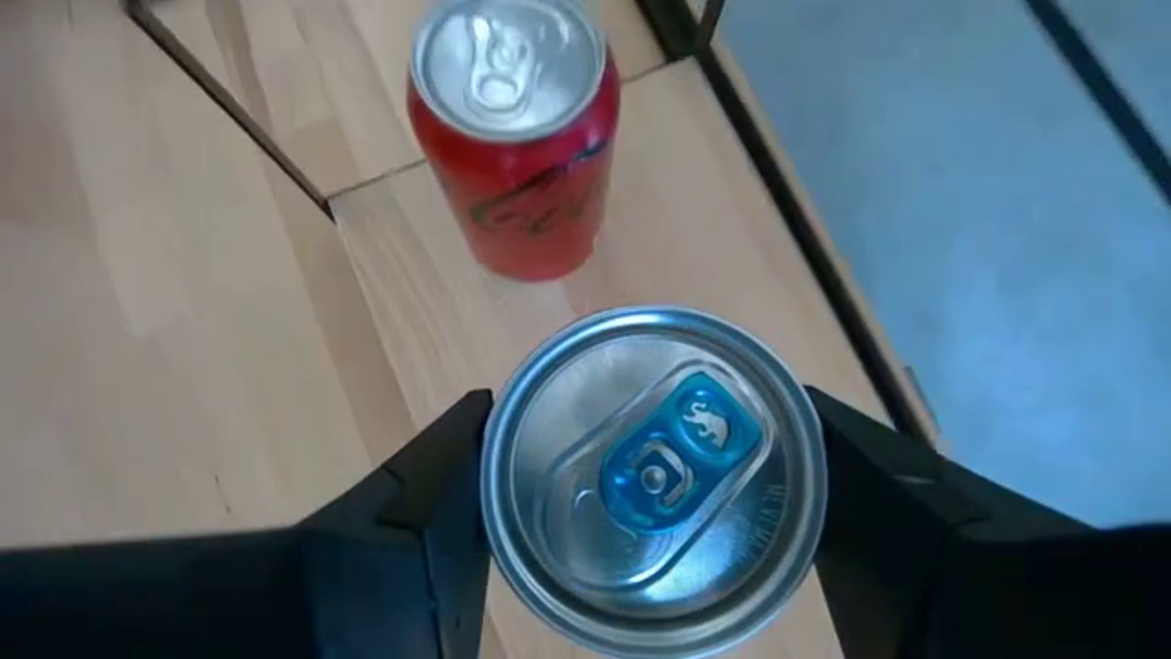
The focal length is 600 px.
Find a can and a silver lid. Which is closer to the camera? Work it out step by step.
Can: at (652, 467), depth ≈ 8.4 cm
Silver lid: at (509, 54), depth ≈ 15.4 cm
Depths: 8.4 < 15.4
Closer to the camera: can
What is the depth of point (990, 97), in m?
1.28
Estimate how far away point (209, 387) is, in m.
0.30
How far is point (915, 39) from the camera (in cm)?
130.9
